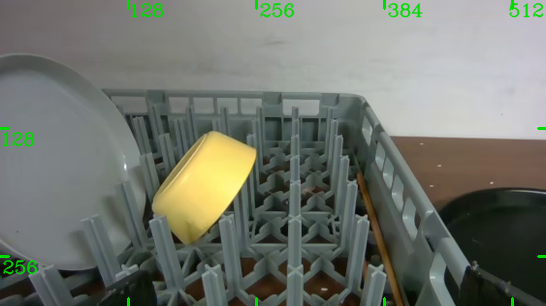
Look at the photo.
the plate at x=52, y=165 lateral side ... left
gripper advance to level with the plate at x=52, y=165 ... 19 cm
